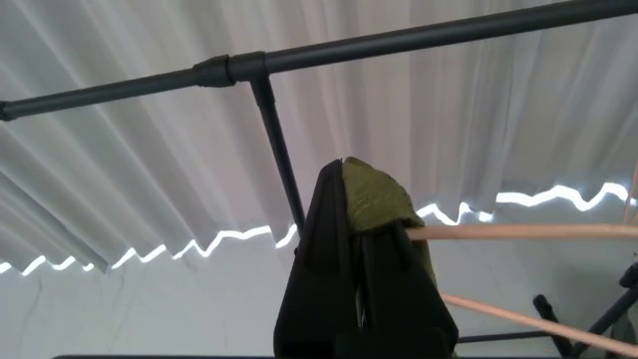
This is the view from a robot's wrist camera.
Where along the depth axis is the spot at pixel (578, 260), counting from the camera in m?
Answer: Approximately 1.24 m.
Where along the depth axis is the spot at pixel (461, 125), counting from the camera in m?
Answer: The spot at pixel (461, 125) sits about 1.18 m away.
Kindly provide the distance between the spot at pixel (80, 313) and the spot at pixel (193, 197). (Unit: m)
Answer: It comes to 0.76 m.
